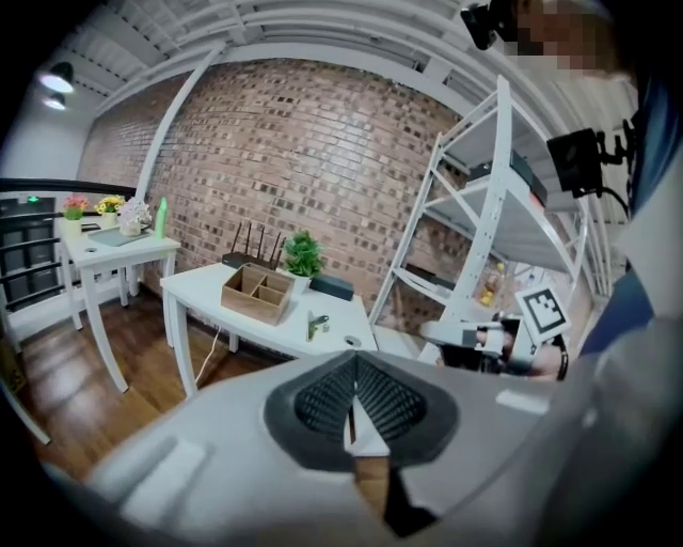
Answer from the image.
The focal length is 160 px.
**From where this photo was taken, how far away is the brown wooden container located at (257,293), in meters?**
0.472 meters.

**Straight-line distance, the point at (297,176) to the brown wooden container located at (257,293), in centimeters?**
75.2 centimeters.

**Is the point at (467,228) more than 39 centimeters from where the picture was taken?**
Yes.

